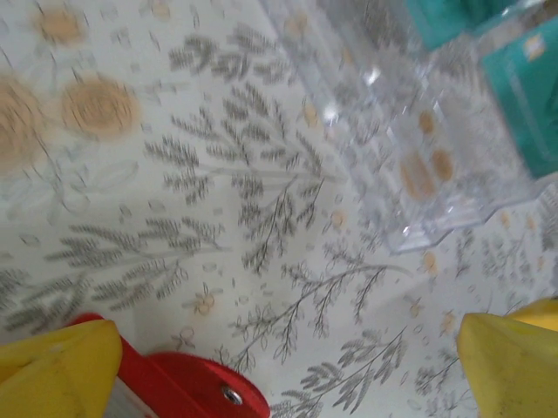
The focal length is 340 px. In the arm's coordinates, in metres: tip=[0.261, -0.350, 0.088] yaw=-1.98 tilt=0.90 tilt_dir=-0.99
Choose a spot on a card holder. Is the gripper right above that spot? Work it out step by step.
Card holder: pixel (196, 387)
Going straight down, the gripper lands at: (195, 322)
Gap right in the image ≈ -0.004 m
Gap up in the image ≈ -0.024 m
Image right, in the arm's axes = (cos(yaw), sin(yaw)) = (cos(-1.98), sin(-1.98)) = (-0.398, -0.917)
Image up, in the arm's axes = (-sin(yaw), cos(yaw)) = (0.917, -0.398)
Move = gap right × image right + gap up × image up = -0.004 × (-0.398, -0.917) + (-0.024) × (0.917, -0.398) = (-0.020, 0.013) m
Goal = tip + move = (0.261, -0.350) + (-0.020, 0.013) = (0.241, -0.337) m
Distance to move = √((-0.020)² + 0.013²) = 0.024 m
Lined up (within 0.02 m)? 0.024 ≥ 0.02, so no
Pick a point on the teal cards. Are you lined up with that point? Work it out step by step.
Teal cards: pixel (523, 96)
Going straight down, the gripper lands at: (195, 322)
Gap right in the image ≈ 0.171 m
Gap up in the image ≈ 0.130 m
Image right, in the arm's axes = (cos(yaw), sin(yaw)) = (cos(-1.98), sin(-1.98)) = (-0.398, -0.917)
Image up, in the arm's axes = (-sin(yaw), cos(yaw)) = (0.917, -0.398)
Move = gap right × image right + gap up × image up = 0.171 × (-0.398, -0.917) + 0.130 × (0.917, -0.398) = (0.051, -0.209) m
Goal = tip + move = (0.261, -0.350) + (0.051, -0.209) = (0.312, -0.559) m
Distance to move = √(0.051² + (-0.209)²) = 0.215 m
Lined up (within 0.02 m)? 0.215 ≥ 0.02, so no
